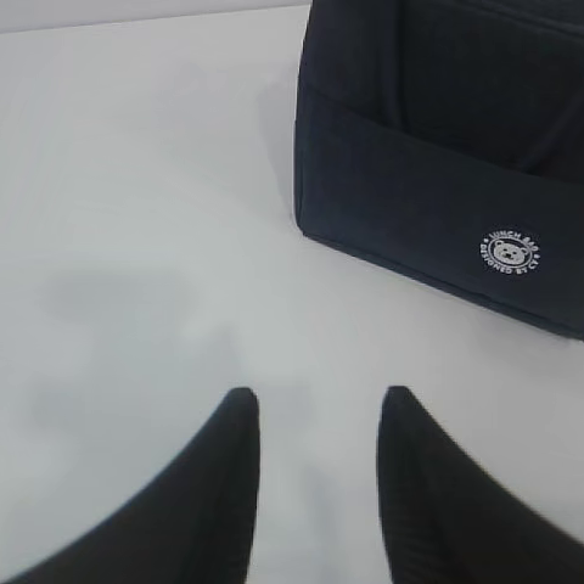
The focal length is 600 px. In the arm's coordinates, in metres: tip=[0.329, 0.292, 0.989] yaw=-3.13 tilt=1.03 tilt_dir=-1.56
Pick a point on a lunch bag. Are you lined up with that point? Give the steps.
Lunch bag: pixel (501, 146)
Going straight down, the gripper lands: below the picture
Error right in the picture ≈ 0.091 m
Error up in the picture ≈ 0.180 m
Picture right, in the arm's axes = (cos(yaw), sin(yaw)) = (cos(-3.13), sin(-3.13)) = (-1.000, -0.012)
Picture up, in the arm's axes = (-sin(yaw), cos(yaw)) = (0.012, -1.000)
Move = error right × picture right + error up × picture up = 0.091 × (-1.000, -0.012) + 0.180 × (0.012, -1.000) = (-0.089, -0.181) m
Target = tip + move = (0.329, 0.292) + (-0.089, -0.181) = (0.240, 0.111) m
Distance to move = √((-0.089)² + (-0.181)²) = 0.202 m
Lined up (within 0.02 m)? 0.202 ≥ 0.02, so no
